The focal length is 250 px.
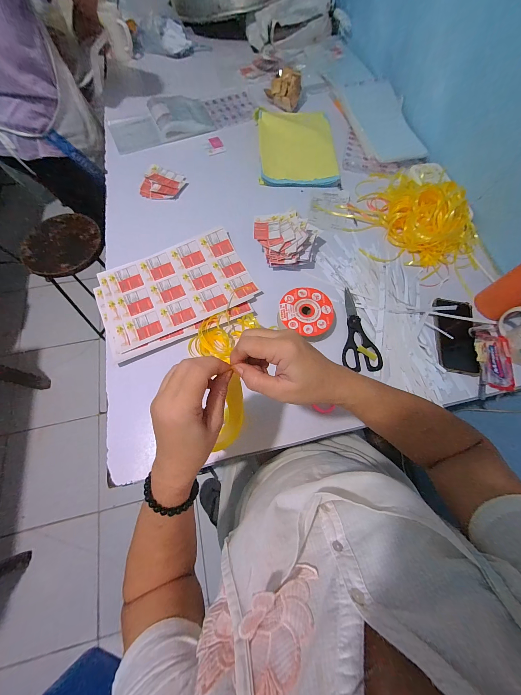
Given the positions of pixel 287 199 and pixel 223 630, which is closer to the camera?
pixel 223 630

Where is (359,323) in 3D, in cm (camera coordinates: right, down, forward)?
(21.3, -5.1, 53.2)

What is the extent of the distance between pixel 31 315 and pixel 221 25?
156.3 cm

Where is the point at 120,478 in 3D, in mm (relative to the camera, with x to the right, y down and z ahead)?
(-243, 228, 431)

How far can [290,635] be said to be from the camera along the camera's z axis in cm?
18.8

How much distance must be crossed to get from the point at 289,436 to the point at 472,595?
0.959 ft

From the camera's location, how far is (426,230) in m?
0.584

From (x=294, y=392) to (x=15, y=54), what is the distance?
3.483 feet

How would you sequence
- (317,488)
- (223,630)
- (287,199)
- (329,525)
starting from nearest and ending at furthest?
(223,630)
(329,525)
(317,488)
(287,199)

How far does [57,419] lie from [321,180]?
153.3 centimetres

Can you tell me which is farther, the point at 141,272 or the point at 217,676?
the point at 141,272

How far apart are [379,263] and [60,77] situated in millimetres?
1015

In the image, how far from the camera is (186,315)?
0.534m

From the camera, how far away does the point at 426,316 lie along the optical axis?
0.530 metres

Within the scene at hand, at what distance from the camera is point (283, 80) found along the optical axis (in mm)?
763

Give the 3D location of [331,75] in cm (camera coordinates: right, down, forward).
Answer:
(24.0, -92.6, 84.6)

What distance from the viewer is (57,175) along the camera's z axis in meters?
0.837

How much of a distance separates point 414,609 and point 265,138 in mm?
929

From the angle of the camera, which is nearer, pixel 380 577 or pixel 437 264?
pixel 380 577

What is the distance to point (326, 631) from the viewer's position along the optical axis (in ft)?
0.596

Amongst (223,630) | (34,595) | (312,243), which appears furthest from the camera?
(34,595)

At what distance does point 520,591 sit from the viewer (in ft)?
0.569

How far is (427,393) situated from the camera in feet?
1.583
